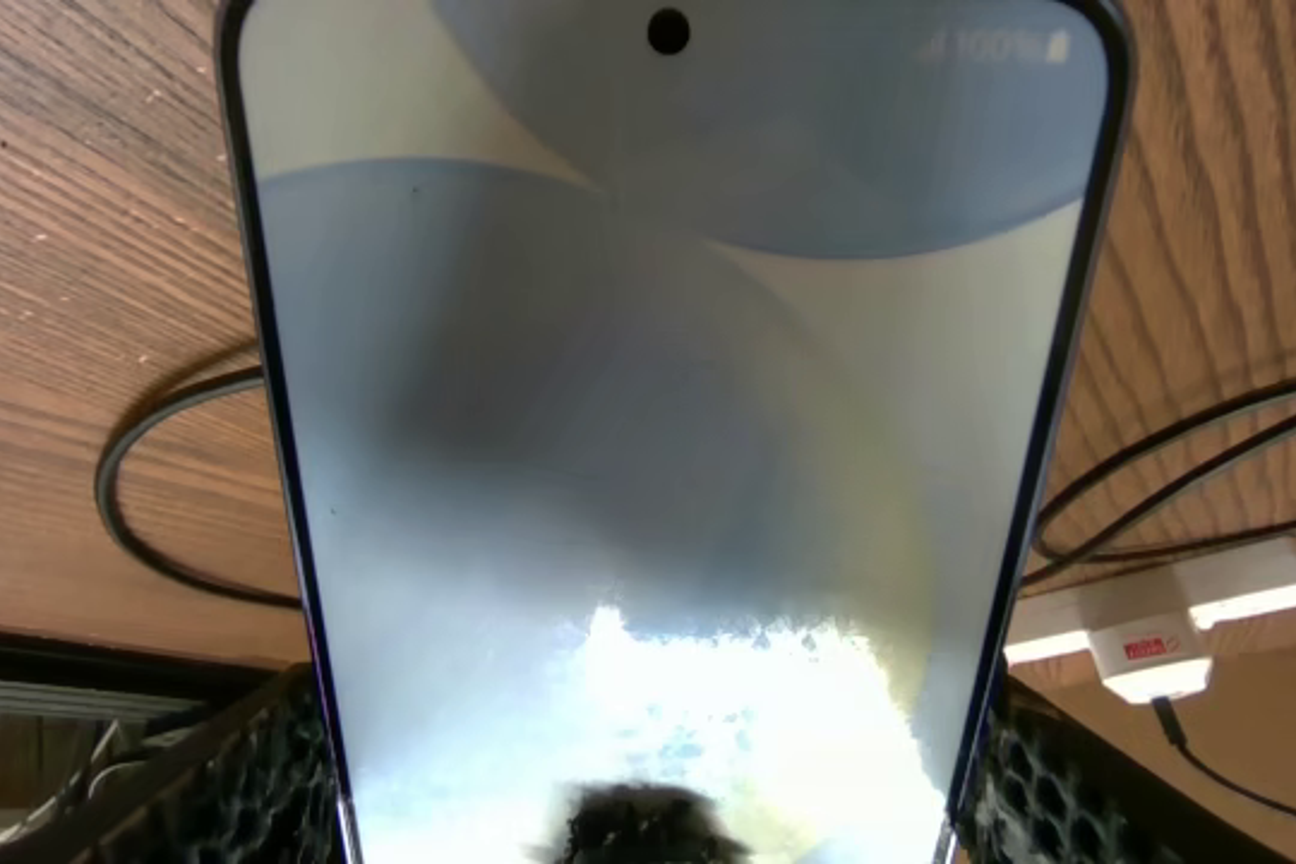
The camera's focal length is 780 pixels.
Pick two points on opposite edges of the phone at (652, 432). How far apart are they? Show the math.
True span ≈ 6.9 cm
Opposite edges: (277, 432), (1052, 432)
Apparent span = 1052 − 277 = 775 px
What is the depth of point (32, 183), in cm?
13.1
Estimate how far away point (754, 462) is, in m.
0.07
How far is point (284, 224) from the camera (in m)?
0.06
